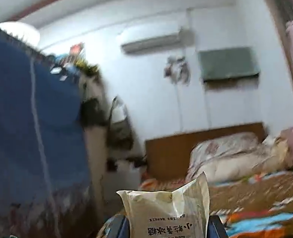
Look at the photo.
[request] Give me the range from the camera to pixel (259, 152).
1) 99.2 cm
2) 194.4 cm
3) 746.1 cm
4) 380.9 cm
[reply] 2
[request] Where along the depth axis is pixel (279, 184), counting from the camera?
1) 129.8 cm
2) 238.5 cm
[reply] 1
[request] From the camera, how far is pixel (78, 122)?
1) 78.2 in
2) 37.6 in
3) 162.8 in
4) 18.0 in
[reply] 1
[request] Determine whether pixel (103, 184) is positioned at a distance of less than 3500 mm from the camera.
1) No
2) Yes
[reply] 2
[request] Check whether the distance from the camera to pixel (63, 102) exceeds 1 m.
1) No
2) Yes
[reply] 2
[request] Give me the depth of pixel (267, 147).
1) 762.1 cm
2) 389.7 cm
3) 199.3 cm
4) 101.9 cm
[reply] 3
